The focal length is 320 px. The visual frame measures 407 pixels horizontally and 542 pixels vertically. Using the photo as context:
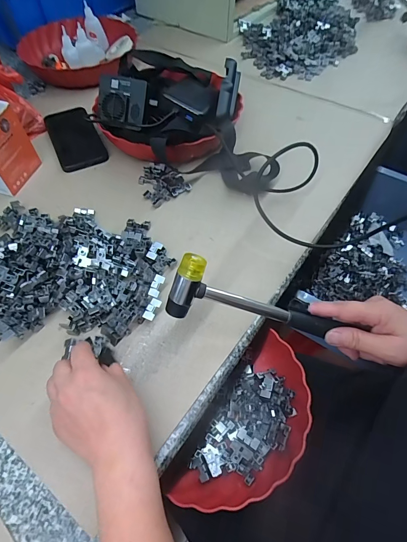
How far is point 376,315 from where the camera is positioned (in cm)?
30.6

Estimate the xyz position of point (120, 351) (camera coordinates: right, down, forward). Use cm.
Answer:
(-9.3, 9.0, 34.8)

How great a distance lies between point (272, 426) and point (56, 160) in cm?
53.0

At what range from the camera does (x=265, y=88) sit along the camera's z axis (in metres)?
0.685

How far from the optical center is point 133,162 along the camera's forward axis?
1.767ft

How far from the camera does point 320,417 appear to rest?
372mm

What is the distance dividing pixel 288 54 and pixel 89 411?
789 mm

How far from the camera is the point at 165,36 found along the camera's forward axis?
33.92 inches

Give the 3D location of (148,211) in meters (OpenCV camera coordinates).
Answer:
(-0.082, -0.086, 0.474)

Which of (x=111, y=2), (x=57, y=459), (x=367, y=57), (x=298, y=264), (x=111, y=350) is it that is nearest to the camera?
(x=57, y=459)

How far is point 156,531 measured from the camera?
0.216 m

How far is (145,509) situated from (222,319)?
20.3 centimetres

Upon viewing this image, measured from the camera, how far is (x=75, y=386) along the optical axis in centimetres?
25.8

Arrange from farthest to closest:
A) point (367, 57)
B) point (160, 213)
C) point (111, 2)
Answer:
point (111, 2) → point (367, 57) → point (160, 213)

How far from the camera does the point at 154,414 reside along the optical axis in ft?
1.020

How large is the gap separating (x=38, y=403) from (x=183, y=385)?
0.151m

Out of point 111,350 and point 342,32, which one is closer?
point 111,350

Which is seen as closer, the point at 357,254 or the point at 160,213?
the point at 160,213

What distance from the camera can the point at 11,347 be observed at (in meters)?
0.347

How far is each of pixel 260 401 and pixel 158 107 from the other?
1.573 ft

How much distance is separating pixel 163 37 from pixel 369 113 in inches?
22.28

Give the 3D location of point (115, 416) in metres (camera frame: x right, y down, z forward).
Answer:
(-0.073, 0.121, 0.254)

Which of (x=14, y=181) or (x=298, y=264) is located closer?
(x=298, y=264)
